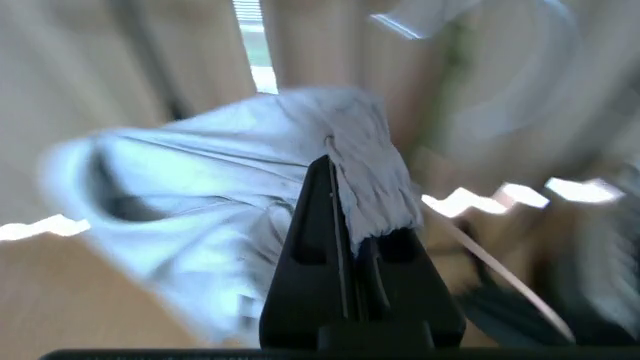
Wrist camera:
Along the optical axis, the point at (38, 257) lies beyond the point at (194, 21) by 54 centimeters.
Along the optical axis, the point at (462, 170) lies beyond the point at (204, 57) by 34 centimeters.
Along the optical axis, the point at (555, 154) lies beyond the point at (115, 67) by 28 centimeters.
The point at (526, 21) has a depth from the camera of 69 centimeters.
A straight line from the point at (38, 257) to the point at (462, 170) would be 157 centimeters long.
